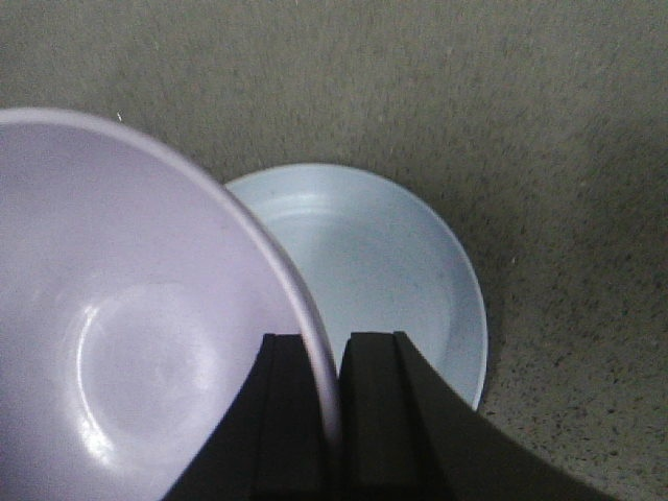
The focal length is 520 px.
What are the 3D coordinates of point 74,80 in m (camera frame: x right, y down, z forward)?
(-0.232, -0.138, 0.464)

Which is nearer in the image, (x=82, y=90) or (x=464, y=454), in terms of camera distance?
(x=464, y=454)

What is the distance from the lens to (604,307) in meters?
0.287

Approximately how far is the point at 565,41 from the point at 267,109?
223 mm

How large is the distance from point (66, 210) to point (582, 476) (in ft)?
0.841

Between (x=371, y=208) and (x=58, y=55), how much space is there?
356mm

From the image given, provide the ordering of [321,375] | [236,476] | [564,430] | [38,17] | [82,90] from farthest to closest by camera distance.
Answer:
[38,17], [82,90], [564,430], [321,375], [236,476]

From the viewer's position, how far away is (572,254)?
0.995 feet

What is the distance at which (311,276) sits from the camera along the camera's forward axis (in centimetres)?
31.8

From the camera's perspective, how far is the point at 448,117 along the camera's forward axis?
0.364 metres

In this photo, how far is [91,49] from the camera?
48.0cm

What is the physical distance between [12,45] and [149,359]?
48.4 centimetres

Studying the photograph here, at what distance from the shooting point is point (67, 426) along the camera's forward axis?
0.169 m

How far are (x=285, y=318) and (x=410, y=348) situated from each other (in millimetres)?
47

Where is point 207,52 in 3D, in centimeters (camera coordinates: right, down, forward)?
(-10.9, -15.7, 44.6)

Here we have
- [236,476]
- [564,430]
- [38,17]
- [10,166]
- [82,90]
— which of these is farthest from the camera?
[38,17]

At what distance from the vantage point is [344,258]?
31.9cm

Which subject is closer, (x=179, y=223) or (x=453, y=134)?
(x=179, y=223)

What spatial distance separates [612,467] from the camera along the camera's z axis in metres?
0.252

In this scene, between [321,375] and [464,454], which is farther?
[321,375]

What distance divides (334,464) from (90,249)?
0.113m

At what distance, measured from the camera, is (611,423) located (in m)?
0.261

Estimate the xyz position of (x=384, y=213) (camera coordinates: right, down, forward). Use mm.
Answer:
(32, -13, 323)
